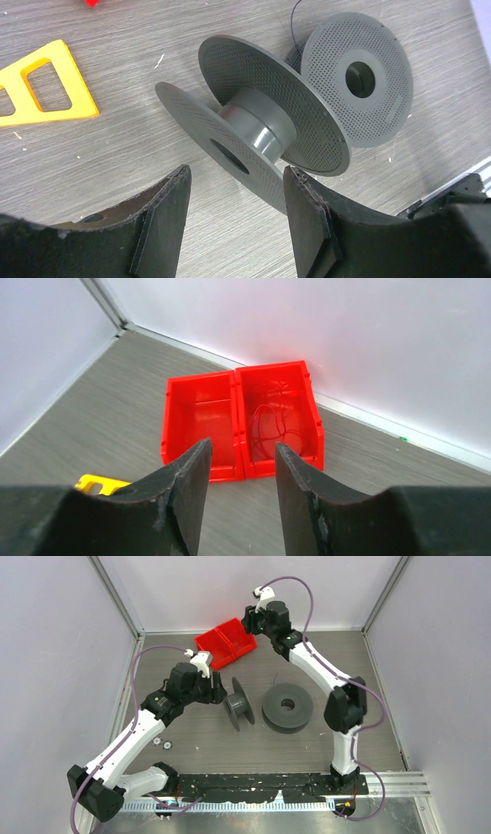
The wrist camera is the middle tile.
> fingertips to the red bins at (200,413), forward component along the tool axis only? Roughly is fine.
Roughly 23 cm ahead of the tips.
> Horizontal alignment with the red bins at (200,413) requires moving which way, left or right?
Left!
